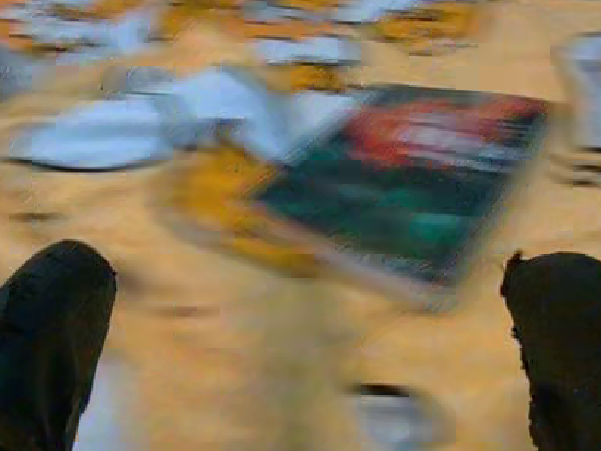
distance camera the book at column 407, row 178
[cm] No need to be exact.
37 centimetres or so.
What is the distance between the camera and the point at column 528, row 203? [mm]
351 millimetres or so.
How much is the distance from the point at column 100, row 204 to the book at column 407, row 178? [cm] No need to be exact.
About 18 centimetres.
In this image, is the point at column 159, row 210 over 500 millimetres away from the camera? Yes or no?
no
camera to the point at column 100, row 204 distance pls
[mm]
About 327 millimetres.
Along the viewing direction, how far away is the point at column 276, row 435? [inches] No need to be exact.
10 inches from the camera.
